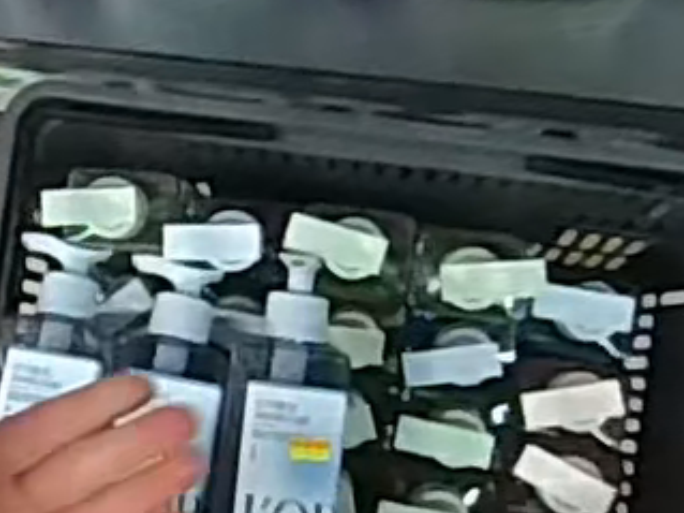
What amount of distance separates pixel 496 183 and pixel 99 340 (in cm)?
25.9

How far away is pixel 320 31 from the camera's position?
23.53 inches

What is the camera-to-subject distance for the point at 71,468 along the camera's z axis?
20.73 inches

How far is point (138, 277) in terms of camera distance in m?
0.809

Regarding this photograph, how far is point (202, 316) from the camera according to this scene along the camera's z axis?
30.97 inches

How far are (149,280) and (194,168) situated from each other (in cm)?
8.8

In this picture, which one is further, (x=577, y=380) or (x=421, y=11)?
(x=577, y=380)

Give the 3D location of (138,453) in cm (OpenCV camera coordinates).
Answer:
(-8.1, 7.9, 52.7)

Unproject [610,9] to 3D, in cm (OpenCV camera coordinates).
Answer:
(10.9, -10.2, 59.2)

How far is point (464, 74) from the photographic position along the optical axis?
1.998 feet

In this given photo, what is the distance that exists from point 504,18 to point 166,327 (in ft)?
0.939

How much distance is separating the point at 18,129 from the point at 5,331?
124 millimetres

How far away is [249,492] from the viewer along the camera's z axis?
0.748m

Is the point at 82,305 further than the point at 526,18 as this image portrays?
Yes

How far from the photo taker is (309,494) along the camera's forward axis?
75.0 cm

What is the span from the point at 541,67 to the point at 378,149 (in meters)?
0.223

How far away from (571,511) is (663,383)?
174 millimetres

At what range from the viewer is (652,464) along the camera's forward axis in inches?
37.05

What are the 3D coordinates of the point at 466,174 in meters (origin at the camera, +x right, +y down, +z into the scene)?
(0.073, -0.049, 0.843)

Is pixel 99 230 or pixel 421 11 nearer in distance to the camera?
pixel 421 11

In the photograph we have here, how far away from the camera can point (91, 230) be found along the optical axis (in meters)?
0.768
